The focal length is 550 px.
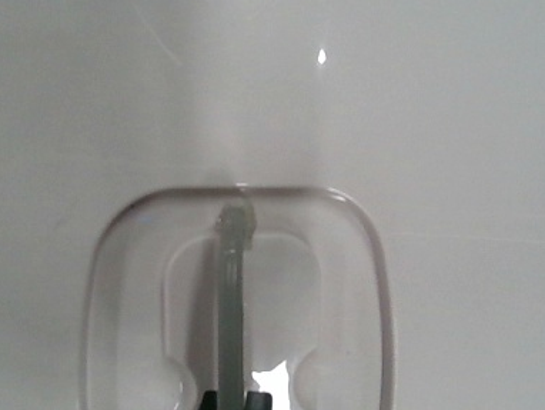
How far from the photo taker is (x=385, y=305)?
188 mm

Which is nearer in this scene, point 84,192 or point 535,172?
point 84,192

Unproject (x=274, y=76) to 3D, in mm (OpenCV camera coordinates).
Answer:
(1, -41, 178)

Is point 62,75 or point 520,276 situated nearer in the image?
point 62,75

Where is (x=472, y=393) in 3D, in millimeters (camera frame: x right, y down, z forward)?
(71, 67, 192)

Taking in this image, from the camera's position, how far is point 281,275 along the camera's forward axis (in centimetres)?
18.0

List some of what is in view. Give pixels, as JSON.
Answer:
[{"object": "clear handle bar", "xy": [233, 286]}]

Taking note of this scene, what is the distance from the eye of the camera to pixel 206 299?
0.168 m

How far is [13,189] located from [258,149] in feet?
0.246

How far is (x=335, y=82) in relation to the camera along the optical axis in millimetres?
182

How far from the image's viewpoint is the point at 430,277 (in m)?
0.192

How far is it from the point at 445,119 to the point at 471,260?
0.164 feet

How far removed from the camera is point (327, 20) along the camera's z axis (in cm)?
17.9

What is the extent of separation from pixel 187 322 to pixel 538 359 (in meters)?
0.125

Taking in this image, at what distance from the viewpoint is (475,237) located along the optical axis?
0.635 feet

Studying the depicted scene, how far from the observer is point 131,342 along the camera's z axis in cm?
17.0

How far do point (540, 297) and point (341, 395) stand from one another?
79 millimetres
